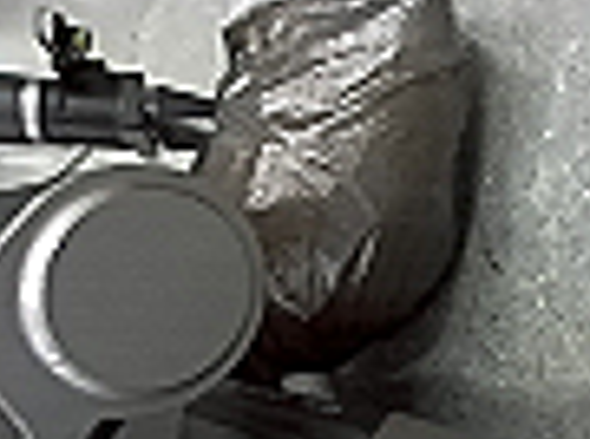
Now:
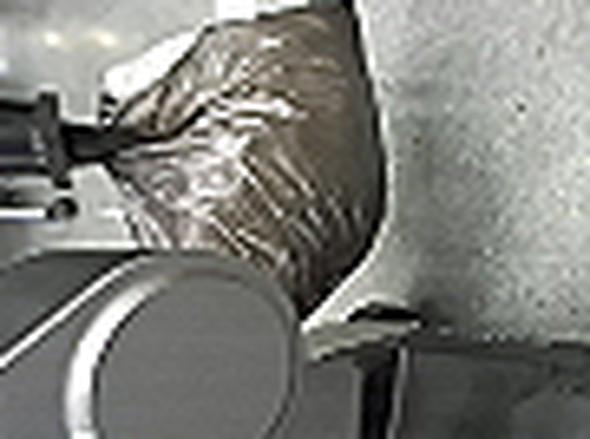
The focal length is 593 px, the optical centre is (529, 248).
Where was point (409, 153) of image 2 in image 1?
hidden
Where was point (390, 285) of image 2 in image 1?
hidden
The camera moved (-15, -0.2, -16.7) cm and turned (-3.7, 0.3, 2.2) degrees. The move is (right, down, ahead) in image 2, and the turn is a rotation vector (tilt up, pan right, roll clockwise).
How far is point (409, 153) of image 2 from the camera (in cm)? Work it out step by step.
Same point in image 1: hidden, so can't triangulate
Estimated depth ≈ 90.4 cm
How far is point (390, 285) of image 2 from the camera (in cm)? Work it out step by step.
Same point in image 1: hidden, so can't triangulate
Estimated depth ≈ 94.7 cm
